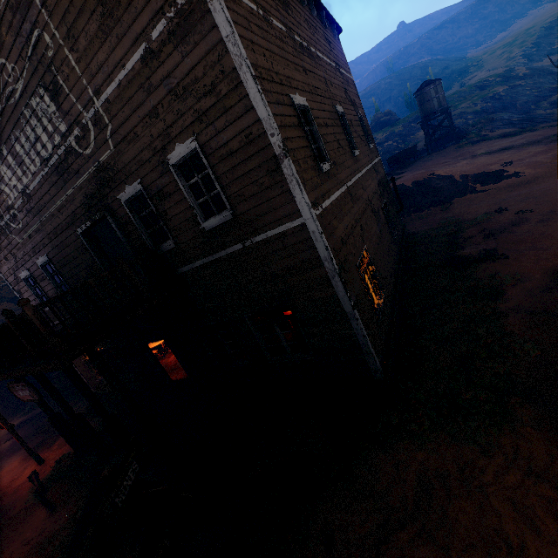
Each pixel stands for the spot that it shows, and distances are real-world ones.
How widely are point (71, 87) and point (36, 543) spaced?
481 inches

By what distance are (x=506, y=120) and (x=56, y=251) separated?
42405 mm

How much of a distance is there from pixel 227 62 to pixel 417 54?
101919mm

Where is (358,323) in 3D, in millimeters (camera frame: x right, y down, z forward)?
(1690, 951, 5910)

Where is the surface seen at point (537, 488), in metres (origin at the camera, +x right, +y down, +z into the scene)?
(3.98, 3.23, 4.30)

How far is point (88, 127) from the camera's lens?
6.46 m

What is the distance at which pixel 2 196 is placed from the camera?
9273 mm

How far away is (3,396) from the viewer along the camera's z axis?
21.5 m

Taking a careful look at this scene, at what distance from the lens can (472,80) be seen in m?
50.8

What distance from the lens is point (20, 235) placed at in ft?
32.6

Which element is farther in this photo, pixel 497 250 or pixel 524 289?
pixel 497 250

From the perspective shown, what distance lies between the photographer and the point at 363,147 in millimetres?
11547

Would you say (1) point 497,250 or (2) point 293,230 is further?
(1) point 497,250

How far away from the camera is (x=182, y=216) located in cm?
653

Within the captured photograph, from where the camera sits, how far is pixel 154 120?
571 cm

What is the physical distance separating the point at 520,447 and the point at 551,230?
962 centimetres

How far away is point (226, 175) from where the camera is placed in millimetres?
5605

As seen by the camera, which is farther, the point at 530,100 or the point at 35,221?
the point at 530,100

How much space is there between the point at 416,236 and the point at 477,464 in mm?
13429

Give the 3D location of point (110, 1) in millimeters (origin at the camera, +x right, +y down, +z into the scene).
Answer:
(-3014, -4961, 4984)

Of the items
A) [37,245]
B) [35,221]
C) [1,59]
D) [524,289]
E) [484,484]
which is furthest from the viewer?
[37,245]

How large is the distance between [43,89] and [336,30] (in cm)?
1286

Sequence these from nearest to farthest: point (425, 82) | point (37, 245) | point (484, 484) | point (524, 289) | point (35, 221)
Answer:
1. point (484, 484)
2. point (524, 289)
3. point (35, 221)
4. point (37, 245)
5. point (425, 82)
